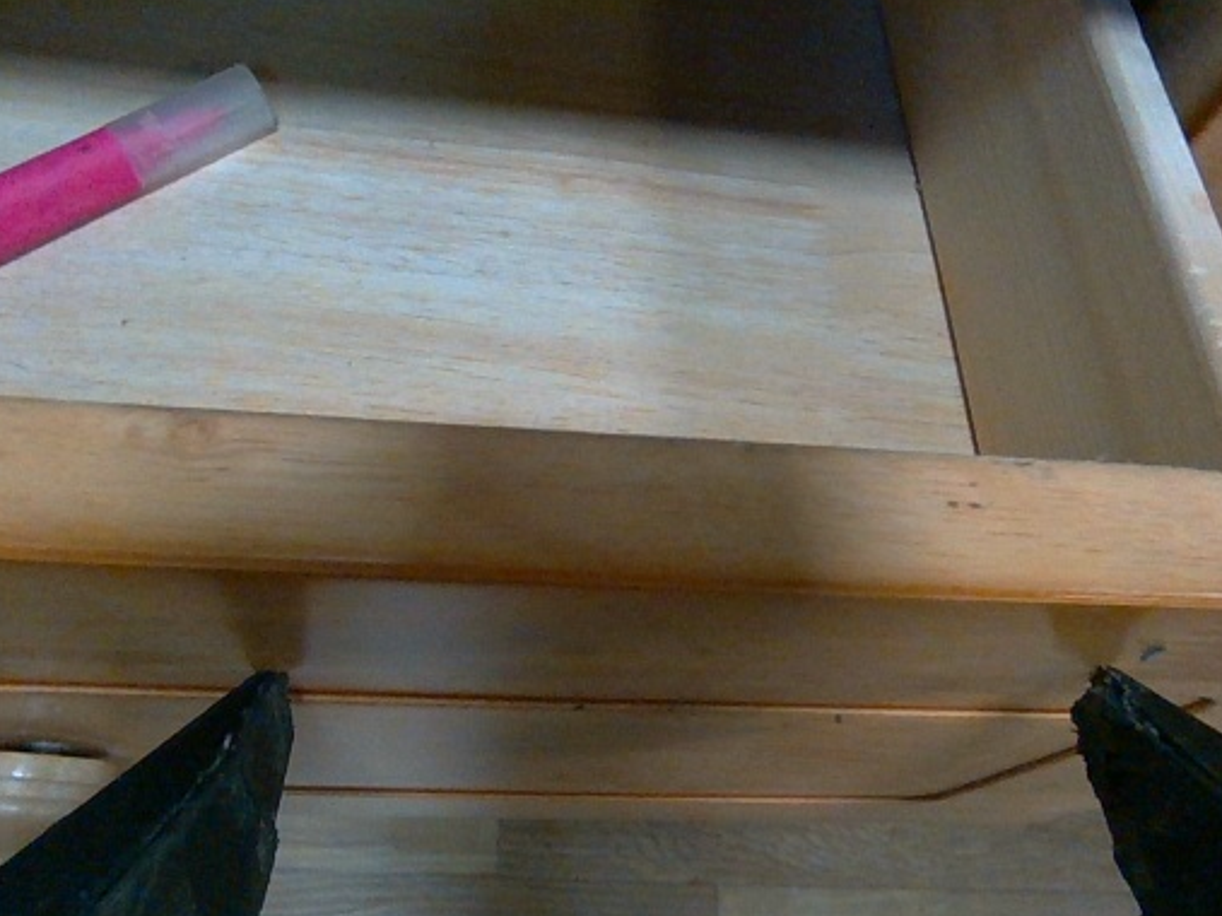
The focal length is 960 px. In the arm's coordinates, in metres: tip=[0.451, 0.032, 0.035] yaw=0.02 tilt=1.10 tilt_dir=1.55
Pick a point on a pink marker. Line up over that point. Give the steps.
Pink marker: at (15, 210)
Where the gripper would land: (667, 689)
Error right in the image ≈ -0.125 m
Error up in the image ≈ 0.118 m
Image right, in the arm's axes = (cos(yaw), sin(yaw)) = (cos(0.02), sin(0.02)) = (1.000, 0.020)
Image up, in the arm's axes = (-sin(yaw), cos(yaw)) = (-0.020, 1.000)
Move = error right · image right + error up · image up = -0.125 · (1.000, 0.020) + 0.118 · (-0.020, 1.000) = (-0.127, 0.115) m
Goal = tip + move = (0.451, 0.032) + (-0.127, 0.115) = (0.324, 0.147) m
Distance to move = √((-0.127)² + 0.115²) = 0.171 m
Lined up already (within 0.02 m)? 0.171 ≥ 0.02, so no
